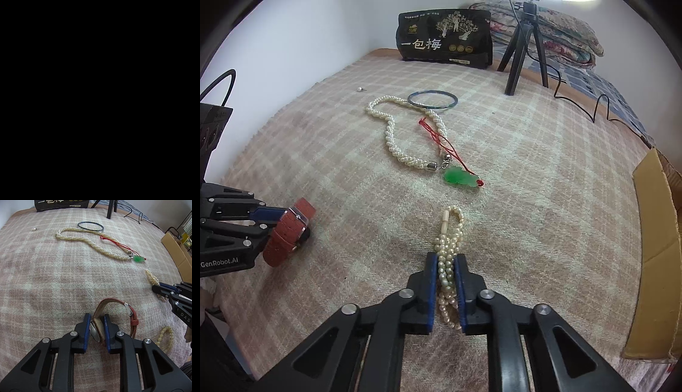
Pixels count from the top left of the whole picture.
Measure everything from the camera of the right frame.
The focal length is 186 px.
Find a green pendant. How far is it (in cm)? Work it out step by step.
Location: (461, 178)
Opposite edges: (444, 172), (478, 178)
Span in pixels = sqrt((478 - 444)^2 + (178 - 172)^2) = 35 px
Real span ≈ 2.9 cm
Distance = focal length * real span / span in pixels = 186 * 2.9 / 35 = 15.4 cm
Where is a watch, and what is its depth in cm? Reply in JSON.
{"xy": [288, 233], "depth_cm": 9.8}
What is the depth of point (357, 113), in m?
0.22
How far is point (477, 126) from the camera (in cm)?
19.3
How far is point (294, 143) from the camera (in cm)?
19.9
